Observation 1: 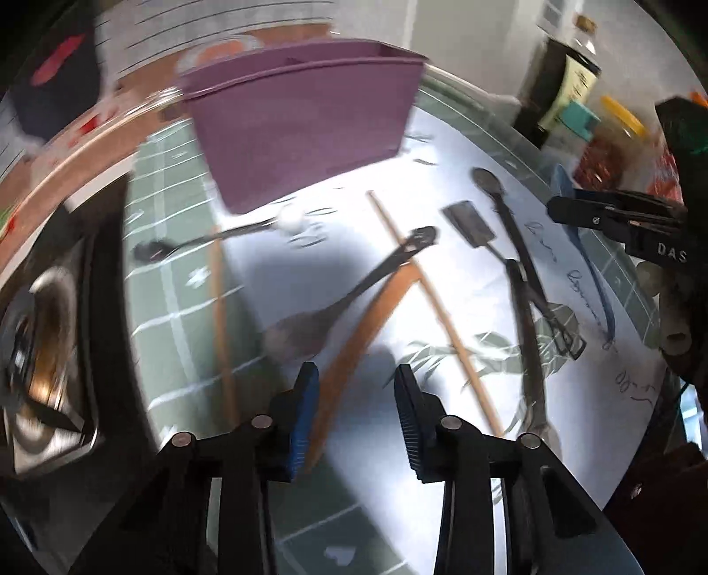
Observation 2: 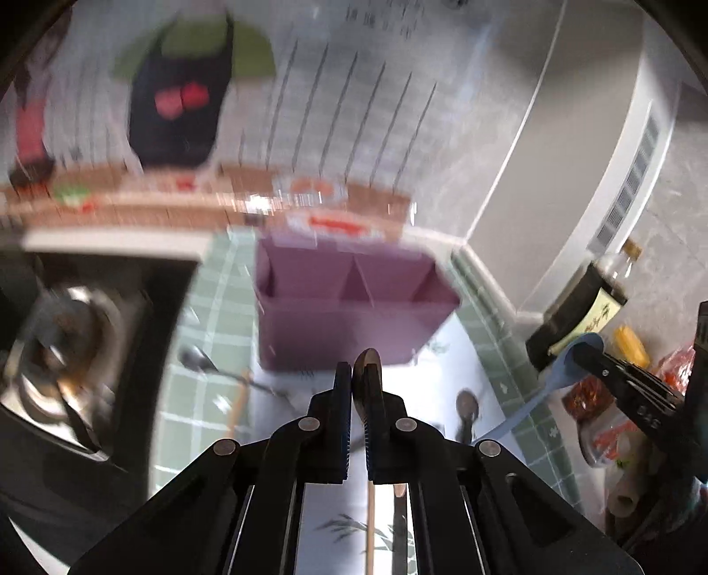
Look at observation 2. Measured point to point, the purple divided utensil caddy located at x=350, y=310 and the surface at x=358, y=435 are 11.7 cm apart.
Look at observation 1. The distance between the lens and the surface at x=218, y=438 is 6.8 cm.
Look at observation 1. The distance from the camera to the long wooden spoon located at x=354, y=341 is 14.8 cm.
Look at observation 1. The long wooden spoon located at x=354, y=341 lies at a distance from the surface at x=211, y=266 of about 10.7 cm.
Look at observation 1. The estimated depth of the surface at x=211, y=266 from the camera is 16.3 cm.
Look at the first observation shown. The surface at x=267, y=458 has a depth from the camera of 6.3 cm.
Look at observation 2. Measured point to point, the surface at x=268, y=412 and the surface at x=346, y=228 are 30.9 cm apart.
